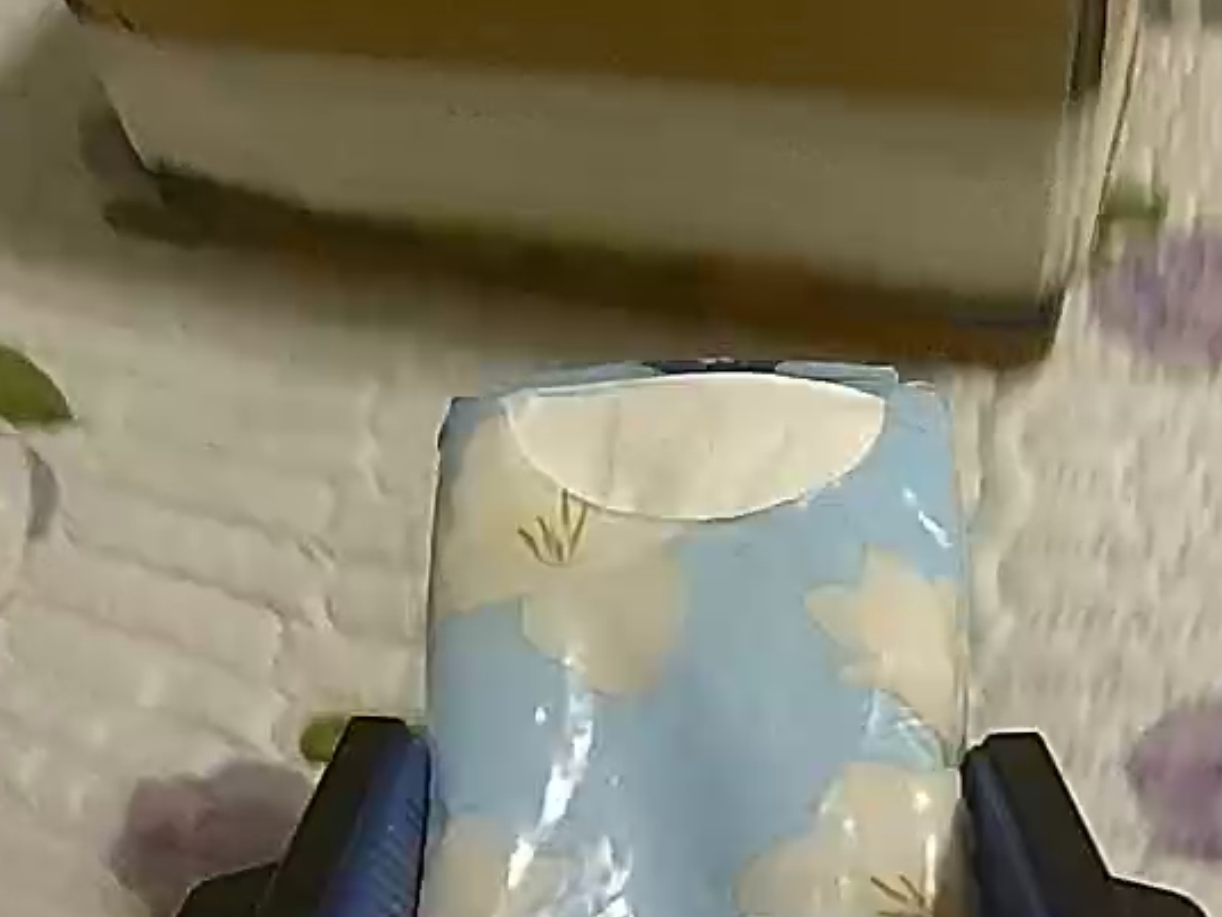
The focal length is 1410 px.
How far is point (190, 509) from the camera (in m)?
0.28
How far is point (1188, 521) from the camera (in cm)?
26.1
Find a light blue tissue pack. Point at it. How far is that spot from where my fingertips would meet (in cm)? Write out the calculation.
Where the fingertips would meet: pixel (703, 784), depth ~ 12.9 cm
Light blue tissue pack: pixel (691, 865), depth ~ 10.5 cm
Forward = object depth - fingertip depth = 10.5 - 12.9 = -2.4 cm
Right of the fingertips ~ -0.1 cm
Down from the fingertips ~ 0.0 cm
Distance = sqrt(forward**2 + right**2 + down**2) = sqrt((-2.4)**2 + (-0.1)**2 + 0.0**2) = 2.4 cm
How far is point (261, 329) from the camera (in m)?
0.31
